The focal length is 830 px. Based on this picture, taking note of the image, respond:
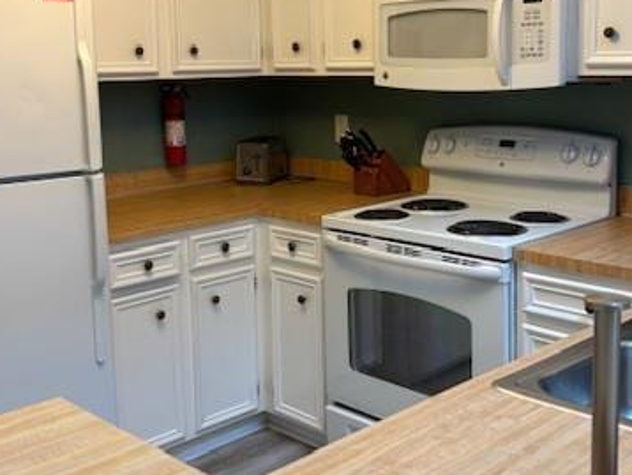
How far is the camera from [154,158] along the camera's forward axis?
3.54 m

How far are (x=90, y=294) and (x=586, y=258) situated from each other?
1.47 metres

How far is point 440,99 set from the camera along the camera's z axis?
323cm

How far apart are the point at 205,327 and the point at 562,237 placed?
1349 mm

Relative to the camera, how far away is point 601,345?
602mm

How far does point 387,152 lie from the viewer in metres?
3.41

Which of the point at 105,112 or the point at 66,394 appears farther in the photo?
the point at 105,112

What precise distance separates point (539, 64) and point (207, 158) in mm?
1741

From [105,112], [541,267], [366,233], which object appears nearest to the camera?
[541,267]

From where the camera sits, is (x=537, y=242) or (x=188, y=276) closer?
(x=537, y=242)

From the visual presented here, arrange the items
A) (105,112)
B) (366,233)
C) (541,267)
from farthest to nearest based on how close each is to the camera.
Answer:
1. (105,112)
2. (366,233)
3. (541,267)

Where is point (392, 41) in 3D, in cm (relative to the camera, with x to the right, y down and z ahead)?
(27, -70, 289)

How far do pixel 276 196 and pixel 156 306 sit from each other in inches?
27.7

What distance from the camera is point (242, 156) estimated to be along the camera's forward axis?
146 inches

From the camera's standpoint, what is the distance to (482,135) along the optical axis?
3010 millimetres

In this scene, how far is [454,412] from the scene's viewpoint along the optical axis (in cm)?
129

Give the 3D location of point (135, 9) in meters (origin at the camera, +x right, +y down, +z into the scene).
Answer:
(-0.67, -0.85, 3.04)

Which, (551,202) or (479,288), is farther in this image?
(551,202)

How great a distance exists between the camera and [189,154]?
3668mm

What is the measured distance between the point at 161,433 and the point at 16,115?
1276 mm

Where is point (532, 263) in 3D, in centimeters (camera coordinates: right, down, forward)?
(60, 7, 229)

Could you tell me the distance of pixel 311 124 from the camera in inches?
150

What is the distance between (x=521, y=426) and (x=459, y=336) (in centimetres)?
129
